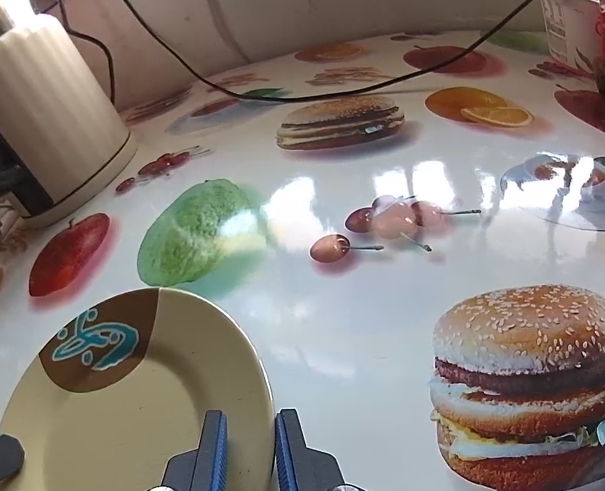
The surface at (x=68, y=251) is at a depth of 10.1 in.
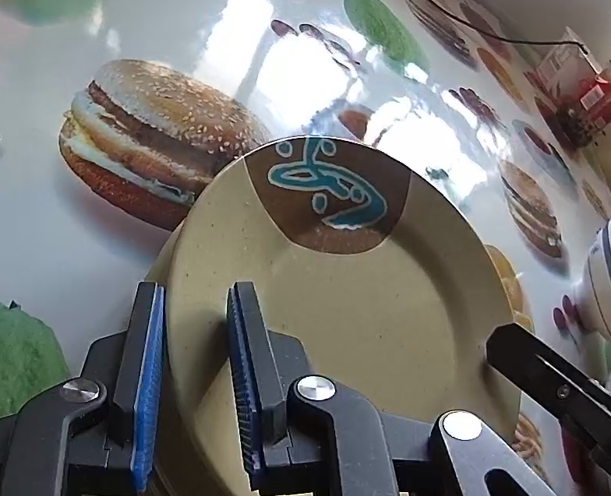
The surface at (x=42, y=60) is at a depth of 6.6 in.
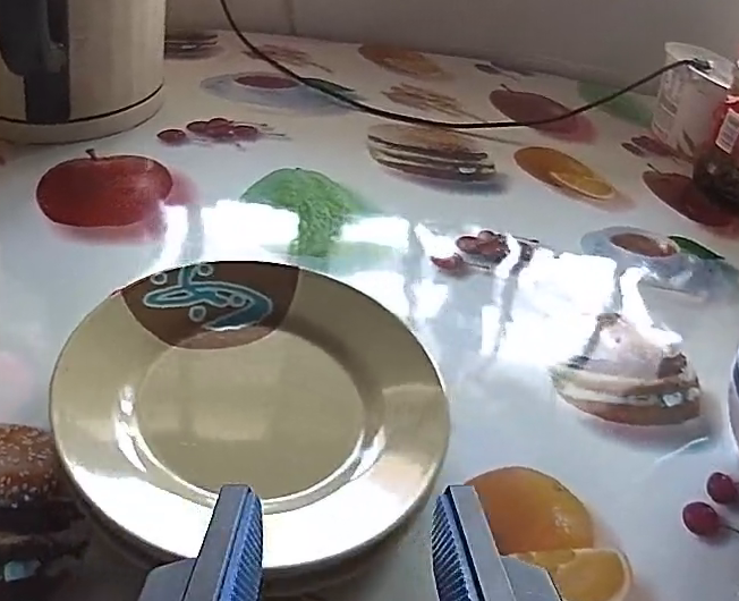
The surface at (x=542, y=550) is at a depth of 10.2 in.
